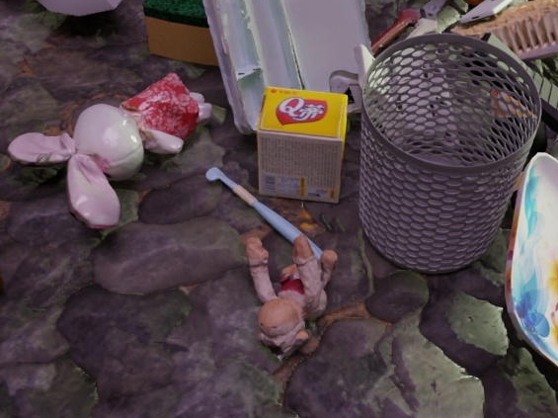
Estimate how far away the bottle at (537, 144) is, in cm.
96.5
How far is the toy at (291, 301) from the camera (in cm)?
81.2
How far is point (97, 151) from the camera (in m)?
0.86
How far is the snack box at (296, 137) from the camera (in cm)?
90.0
